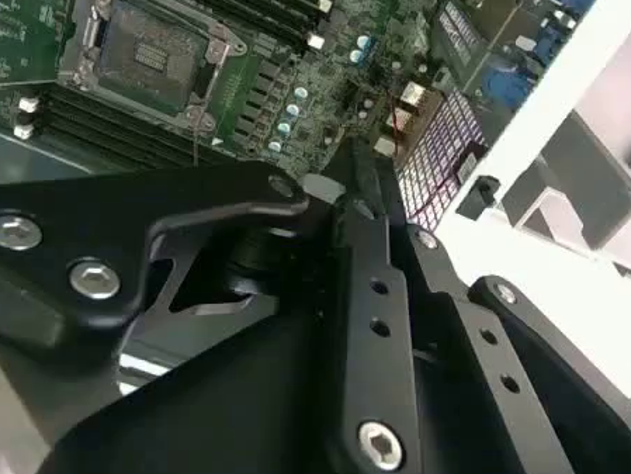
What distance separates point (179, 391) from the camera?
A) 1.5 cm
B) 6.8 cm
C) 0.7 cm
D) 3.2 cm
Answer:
B) 6.8 cm
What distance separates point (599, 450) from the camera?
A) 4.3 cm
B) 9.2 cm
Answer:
B) 9.2 cm
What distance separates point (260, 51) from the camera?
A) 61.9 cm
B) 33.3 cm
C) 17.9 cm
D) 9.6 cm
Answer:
B) 33.3 cm
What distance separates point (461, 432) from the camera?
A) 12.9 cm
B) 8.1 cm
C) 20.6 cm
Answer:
B) 8.1 cm
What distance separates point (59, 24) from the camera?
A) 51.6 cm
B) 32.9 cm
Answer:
B) 32.9 cm
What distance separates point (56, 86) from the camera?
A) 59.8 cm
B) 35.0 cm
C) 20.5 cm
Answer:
B) 35.0 cm
